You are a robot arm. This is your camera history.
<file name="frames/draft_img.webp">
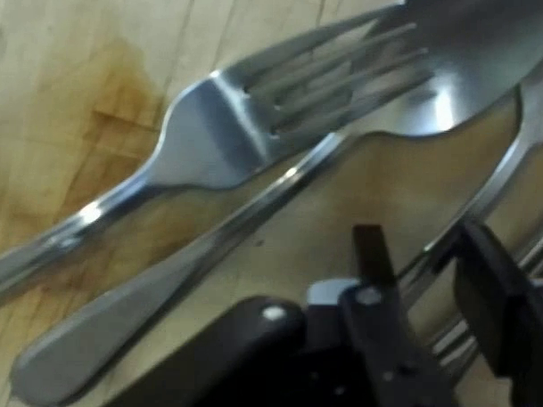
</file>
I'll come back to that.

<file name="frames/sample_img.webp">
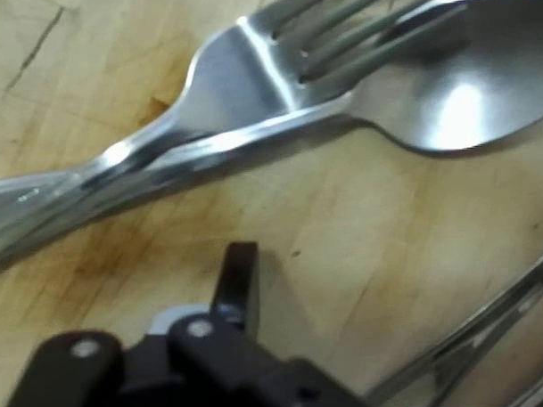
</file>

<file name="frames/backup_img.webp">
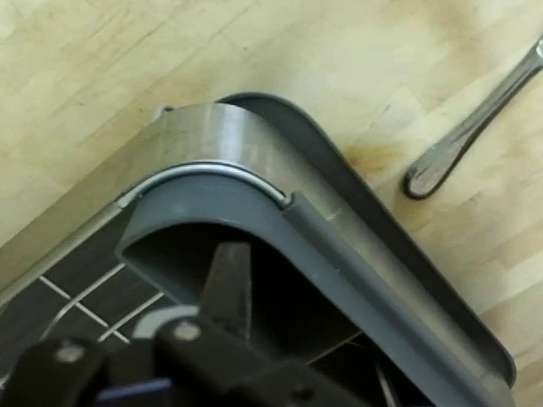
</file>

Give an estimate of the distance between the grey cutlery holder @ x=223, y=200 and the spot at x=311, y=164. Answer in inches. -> 4.0
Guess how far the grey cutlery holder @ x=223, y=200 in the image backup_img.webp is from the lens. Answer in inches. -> 10.7
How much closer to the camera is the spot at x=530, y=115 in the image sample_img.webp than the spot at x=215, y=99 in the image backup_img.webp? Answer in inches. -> 9.3
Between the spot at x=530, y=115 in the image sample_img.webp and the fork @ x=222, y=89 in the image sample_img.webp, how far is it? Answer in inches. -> 3.0
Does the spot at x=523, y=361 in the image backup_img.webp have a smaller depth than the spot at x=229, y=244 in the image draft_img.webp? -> No
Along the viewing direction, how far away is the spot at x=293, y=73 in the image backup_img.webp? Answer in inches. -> 15.1
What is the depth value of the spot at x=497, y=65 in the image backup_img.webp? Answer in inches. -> 15.1
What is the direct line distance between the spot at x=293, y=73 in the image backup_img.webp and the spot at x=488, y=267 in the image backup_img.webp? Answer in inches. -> 8.0
